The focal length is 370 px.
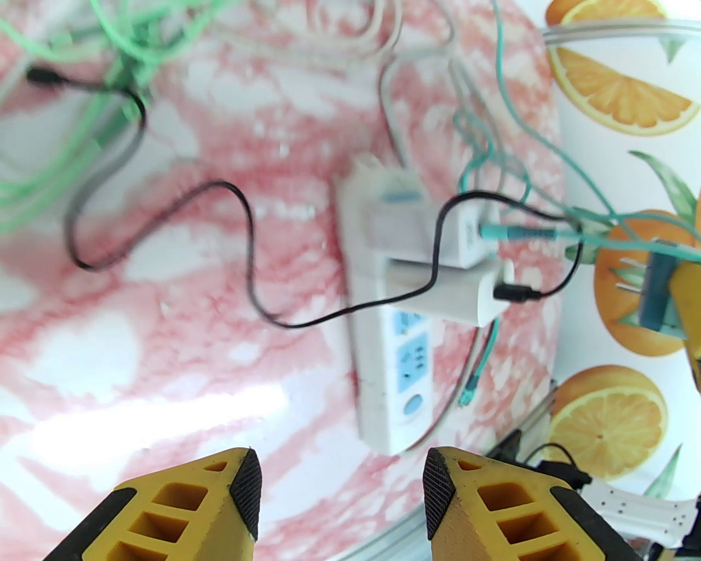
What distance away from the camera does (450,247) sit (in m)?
0.170

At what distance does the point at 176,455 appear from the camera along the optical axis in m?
0.166

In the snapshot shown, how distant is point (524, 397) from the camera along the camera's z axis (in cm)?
49.5

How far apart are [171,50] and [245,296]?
0.129m

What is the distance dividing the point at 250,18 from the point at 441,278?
0.603 feet

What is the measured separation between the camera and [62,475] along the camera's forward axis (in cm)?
12.1

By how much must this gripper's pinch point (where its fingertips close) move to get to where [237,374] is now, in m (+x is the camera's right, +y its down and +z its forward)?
(-0.050, 0.003, 0.097)

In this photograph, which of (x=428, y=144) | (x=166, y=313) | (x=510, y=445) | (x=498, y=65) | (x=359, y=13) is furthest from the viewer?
(x=510, y=445)

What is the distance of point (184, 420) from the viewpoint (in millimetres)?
169

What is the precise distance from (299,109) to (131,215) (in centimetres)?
11.2

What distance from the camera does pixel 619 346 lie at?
537 mm

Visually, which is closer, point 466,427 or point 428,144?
point 428,144

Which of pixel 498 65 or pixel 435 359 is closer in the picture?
pixel 435 359

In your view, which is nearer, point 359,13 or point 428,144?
point 359,13

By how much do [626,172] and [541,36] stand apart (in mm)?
307

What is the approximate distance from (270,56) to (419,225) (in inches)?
5.09

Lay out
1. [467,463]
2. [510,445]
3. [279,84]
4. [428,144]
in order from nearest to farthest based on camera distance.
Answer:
[467,463]
[279,84]
[428,144]
[510,445]

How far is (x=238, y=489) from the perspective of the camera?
2.82 inches

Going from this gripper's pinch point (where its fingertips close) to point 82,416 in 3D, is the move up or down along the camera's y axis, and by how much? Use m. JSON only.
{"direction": "down", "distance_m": 0.018}

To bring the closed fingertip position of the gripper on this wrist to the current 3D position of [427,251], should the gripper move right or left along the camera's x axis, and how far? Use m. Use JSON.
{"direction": "right", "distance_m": 0.049}

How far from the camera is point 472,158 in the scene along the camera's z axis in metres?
0.322

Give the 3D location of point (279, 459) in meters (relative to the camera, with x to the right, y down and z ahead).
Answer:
(-0.038, 0.110, 0.210)

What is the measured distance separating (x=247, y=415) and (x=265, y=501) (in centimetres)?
6.9

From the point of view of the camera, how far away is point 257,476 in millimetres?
88

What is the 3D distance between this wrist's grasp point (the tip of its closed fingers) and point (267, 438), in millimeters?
127

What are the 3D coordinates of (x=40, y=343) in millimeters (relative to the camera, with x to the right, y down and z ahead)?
(-134, 27, 119)

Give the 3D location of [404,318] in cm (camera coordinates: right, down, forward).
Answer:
(4.0, 2.2, 22.7)
